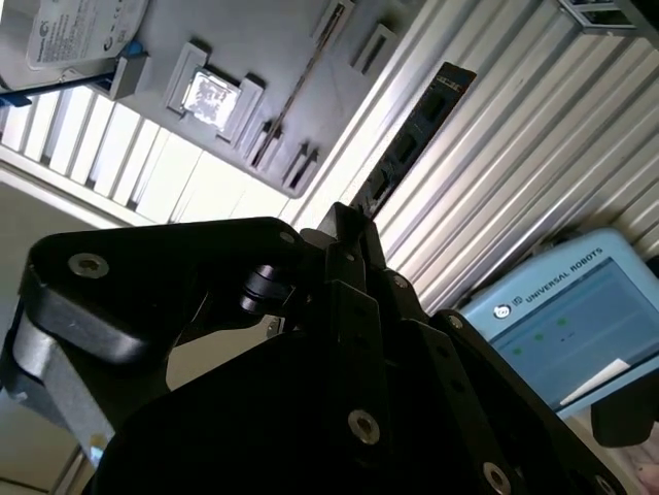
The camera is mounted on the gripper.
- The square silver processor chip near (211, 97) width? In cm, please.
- ~3.6 centimetres
